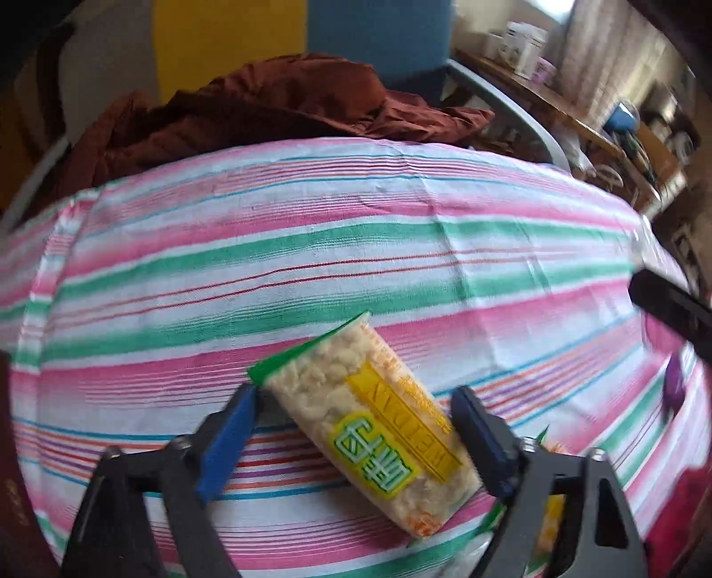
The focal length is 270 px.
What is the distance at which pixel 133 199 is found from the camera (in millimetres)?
159

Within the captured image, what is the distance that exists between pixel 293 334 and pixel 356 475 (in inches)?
2.82

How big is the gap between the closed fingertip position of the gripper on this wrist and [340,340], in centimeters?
3.0

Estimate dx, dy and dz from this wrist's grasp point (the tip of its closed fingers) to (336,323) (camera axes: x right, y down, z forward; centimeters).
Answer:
(-0.9, -2.9, 0.5)

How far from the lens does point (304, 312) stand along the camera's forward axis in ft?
0.447

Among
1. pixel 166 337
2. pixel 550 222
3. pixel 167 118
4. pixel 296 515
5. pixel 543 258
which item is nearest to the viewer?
pixel 296 515

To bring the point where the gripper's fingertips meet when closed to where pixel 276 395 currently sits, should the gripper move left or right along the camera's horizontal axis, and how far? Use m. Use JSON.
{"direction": "left", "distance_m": 0.032}

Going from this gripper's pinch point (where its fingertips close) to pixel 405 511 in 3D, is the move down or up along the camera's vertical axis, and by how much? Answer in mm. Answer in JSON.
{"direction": "down", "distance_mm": 46}

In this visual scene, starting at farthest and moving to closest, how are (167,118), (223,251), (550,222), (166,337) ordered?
(167,118)
(550,222)
(223,251)
(166,337)

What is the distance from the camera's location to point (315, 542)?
0.090m

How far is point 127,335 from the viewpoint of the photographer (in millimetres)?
116

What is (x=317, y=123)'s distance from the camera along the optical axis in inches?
8.82

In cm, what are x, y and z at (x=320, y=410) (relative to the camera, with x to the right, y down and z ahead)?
(-1.3, 3.9, 10.1)

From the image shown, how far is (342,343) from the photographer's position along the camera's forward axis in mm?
111

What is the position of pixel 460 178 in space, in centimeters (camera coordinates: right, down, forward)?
(9.0, -11.2, 20.0)

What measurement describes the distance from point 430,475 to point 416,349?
63 millimetres

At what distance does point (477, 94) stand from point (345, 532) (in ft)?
2.515

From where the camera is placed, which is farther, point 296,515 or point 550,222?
point 550,222

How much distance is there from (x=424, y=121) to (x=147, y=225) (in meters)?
0.320

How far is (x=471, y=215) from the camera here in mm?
182

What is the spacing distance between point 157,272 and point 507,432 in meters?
0.194

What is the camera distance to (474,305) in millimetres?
150

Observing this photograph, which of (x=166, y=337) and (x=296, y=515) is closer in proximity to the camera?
(x=296, y=515)

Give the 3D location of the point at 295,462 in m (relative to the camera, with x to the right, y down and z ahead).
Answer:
(-0.026, 0.067, 0.106)

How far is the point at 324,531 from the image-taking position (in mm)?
93

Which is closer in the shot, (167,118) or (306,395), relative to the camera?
(306,395)

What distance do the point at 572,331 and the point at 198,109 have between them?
1.420 ft
